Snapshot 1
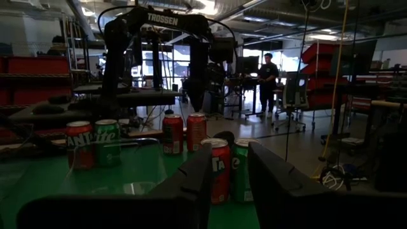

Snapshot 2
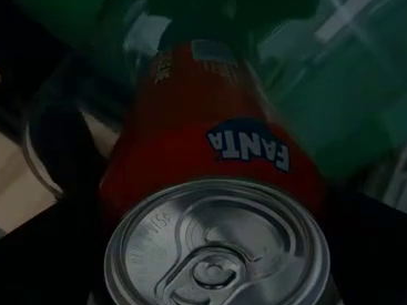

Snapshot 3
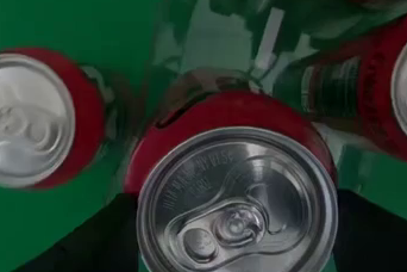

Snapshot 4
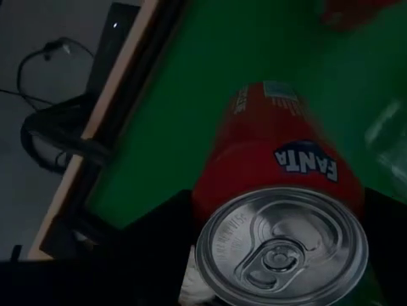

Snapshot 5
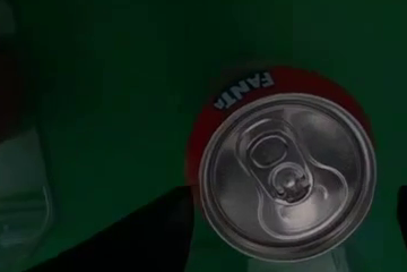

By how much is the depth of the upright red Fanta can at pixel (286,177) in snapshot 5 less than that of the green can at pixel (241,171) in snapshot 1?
288 millimeters

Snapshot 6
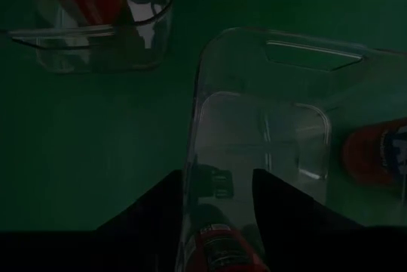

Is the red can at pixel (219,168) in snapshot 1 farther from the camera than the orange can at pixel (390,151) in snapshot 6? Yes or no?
yes

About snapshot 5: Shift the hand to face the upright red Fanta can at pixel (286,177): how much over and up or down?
left 2 millimeters and up 6 millimeters

